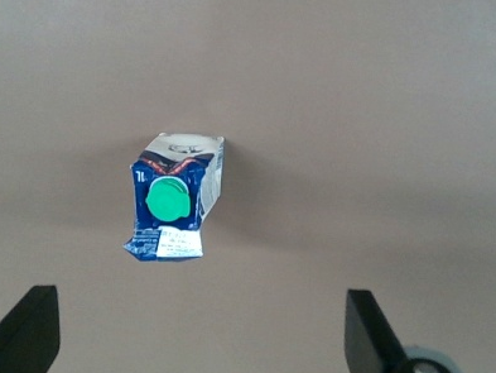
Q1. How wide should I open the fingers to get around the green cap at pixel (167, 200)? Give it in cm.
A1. 3.8 centimeters.

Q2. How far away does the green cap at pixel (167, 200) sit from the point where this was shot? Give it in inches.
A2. 16.0 inches.

